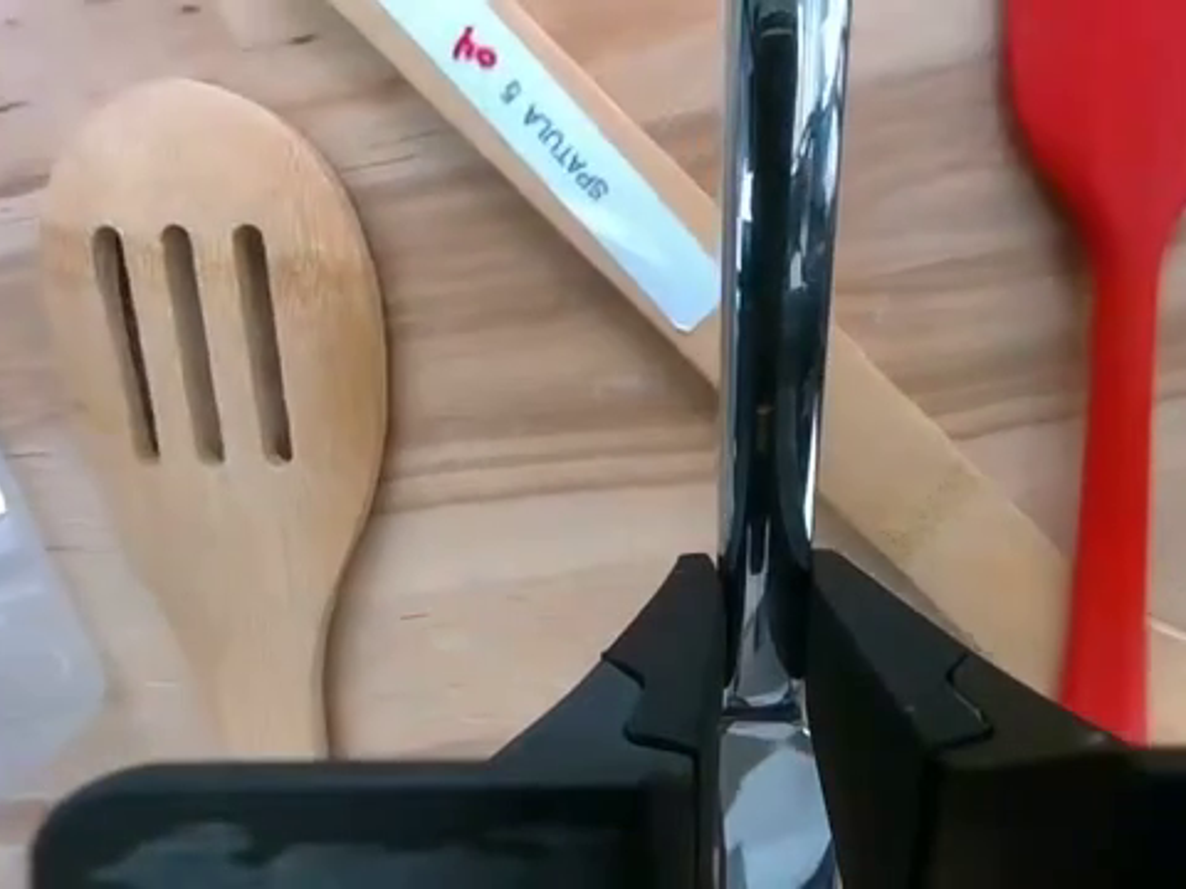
> In the real world, how long is the wooden spatula located at 213,295?
A: 11.9 centimeters
B: 20.9 centimeters
A
> Distance from the red spatula located at 1135,72 to the wooden spatula located at 213,295?
A: 15.2 centimeters
B: 7.5 centimeters
C: 3.7 centimeters
A
> How far is the red spatula located at 1135,72 from me, looking through this camera?
A: 11.8 centimeters
B: 17.6 centimeters
A
